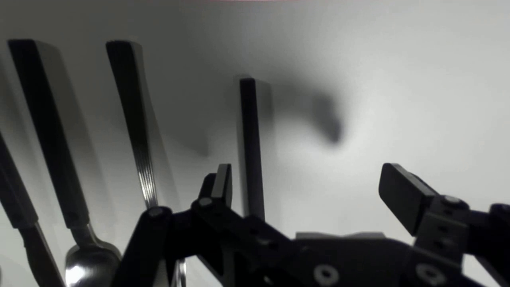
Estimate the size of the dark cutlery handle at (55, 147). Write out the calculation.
Actual span ~ 11.4 cm
Opposite edges: (21, 39), (80, 226)
Span in pixels = sqrt((80 - 21)**2 + (226 - 39)**2) = 196 px
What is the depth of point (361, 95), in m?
0.17
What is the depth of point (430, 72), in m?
0.17
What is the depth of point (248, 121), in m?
0.17
